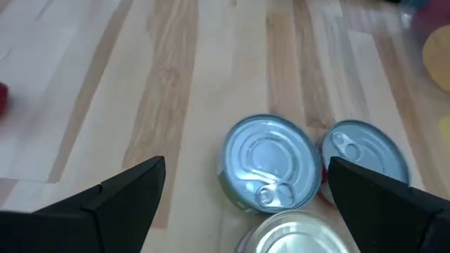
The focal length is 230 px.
Question: In gripper-forward terms, how far away is the silver lid at column 295, row 235 from the tips?
Answer: Ignoring sideways offset, the silver lid at column 295, row 235 is ahead of the fingertips along the gripper's axis by 26 millimetres.

Question: How far to the left or right of where the gripper is pointing is the silver lid at column 295, row 235?
Answer: The side offset from the fingertips to the silver lid at column 295, row 235 works out to 38 millimetres to the right.

Question: Would you say the end effector should go up or down, in its camera view, to point directly at the silver lid at column 295, row 235?
Answer: Seen from the hand camera, aiming at the silver lid at column 295, row 235 calls for a shift down.

